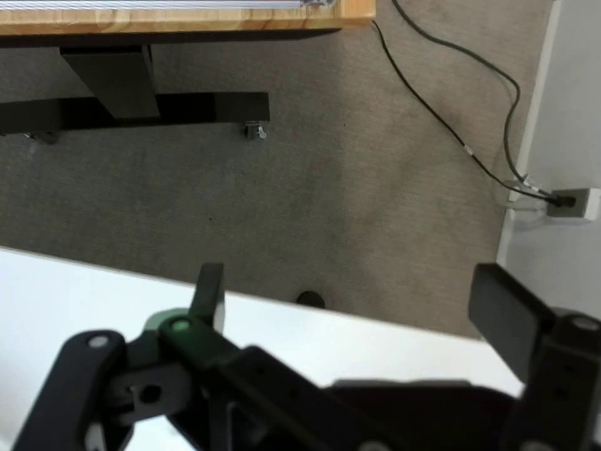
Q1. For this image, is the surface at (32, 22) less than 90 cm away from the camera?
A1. Yes

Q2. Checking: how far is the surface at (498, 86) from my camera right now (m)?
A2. 1.367 m

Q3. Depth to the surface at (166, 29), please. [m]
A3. 0.449 m

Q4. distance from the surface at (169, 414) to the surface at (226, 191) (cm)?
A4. 109.9 cm

